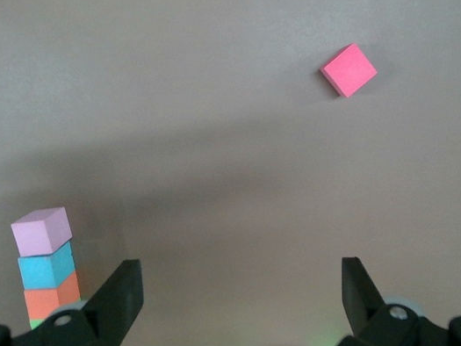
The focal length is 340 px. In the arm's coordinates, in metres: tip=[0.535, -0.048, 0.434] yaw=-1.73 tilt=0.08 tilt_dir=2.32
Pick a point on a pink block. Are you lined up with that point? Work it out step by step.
Pink block: pixel (348, 71)
Where the gripper would land: (269, 127)
Offset right in the picture ≈ 0.122 m
Offset up in the picture ≈ 0.094 m
Picture right, in the arm's axes = (cos(yaw), sin(yaw)) = (cos(-1.73), sin(-1.73)) = (-0.159, -0.987)
Picture up, in the arm's axes = (-sin(yaw), cos(yaw)) = (0.987, -0.159)
Move = offset right · picture right + offset up · picture up = 0.122 · (-0.159, -0.987) + 0.094 · (0.987, -0.159) = (0.073, -0.135) m
New position = tip + move = (0.535, -0.048) + (0.073, -0.135) = (0.608, -0.183) m
Length of the move = √(0.073² + (-0.135)²) = 0.153 m
Lined up (within 0.02 m)? 0.153 ≥ 0.02, so no
